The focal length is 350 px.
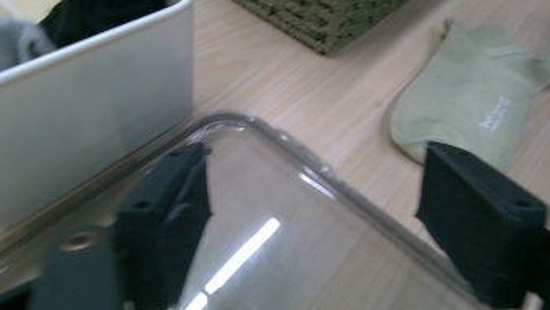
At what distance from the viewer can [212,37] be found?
0.828ft

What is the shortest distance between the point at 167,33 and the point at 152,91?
0.030 m

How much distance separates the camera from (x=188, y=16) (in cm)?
14.9

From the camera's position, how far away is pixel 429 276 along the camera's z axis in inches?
6.37

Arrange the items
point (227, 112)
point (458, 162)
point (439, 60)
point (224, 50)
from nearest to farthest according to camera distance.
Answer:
point (458, 162), point (227, 112), point (224, 50), point (439, 60)

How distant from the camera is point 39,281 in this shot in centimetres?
5.7

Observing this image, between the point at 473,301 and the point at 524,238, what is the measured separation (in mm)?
109

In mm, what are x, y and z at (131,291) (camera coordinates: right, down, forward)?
(-28, 27, 70)

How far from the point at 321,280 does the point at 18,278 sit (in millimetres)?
124

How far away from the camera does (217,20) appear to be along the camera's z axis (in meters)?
0.265

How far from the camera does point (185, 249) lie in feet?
0.259

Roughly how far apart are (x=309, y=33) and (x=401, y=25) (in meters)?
0.097

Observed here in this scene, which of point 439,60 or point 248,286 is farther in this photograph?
point 439,60

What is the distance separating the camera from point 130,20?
146mm

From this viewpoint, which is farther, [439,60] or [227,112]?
[439,60]

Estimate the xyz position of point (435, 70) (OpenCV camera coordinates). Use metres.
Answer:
(0.121, -0.064, 0.259)

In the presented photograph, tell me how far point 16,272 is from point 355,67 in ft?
0.736

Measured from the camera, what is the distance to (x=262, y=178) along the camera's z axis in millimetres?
185

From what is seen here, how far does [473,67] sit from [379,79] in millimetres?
84

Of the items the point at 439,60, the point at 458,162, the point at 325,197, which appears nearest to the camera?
the point at 458,162

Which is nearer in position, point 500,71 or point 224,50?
point 224,50

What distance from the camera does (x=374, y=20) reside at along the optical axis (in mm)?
279

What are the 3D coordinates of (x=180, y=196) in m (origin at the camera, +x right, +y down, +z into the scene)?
(-0.021, 0.009, 0.078)
